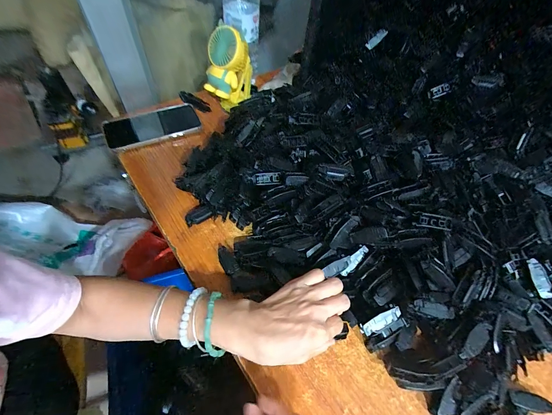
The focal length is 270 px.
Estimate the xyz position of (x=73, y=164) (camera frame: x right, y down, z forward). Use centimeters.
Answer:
(-87.9, -18.5, 115.4)

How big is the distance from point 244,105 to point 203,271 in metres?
0.36

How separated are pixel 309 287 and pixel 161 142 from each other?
376 millimetres

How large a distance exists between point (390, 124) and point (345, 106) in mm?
84

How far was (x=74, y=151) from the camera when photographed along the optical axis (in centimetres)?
118.2

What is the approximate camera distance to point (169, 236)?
0.38 meters

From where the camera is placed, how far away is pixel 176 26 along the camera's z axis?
2.394ft

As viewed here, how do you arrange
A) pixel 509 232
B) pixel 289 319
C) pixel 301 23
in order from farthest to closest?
pixel 301 23
pixel 509 232
pixel 289 319

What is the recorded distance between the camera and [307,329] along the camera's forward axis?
0.822 ft

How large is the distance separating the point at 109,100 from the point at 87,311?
0.55 metres

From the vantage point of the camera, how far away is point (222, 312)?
0.902ft

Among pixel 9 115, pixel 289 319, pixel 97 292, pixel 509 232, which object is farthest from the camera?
pixel 9 115

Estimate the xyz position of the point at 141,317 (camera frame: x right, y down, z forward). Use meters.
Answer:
(-0.147, 0.120, 0.291)

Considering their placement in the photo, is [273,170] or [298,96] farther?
[298,96]

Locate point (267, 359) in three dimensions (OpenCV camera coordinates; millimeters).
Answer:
(-8, 144, 251)

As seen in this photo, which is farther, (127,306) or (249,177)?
(249,177)

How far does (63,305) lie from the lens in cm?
26.1

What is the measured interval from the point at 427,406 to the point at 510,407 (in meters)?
0.09

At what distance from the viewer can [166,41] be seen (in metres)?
0.82

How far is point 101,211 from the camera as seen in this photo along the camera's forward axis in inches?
41.99

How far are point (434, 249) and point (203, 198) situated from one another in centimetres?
31.8

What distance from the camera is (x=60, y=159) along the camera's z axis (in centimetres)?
114.3

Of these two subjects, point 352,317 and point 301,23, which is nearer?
point 352,317
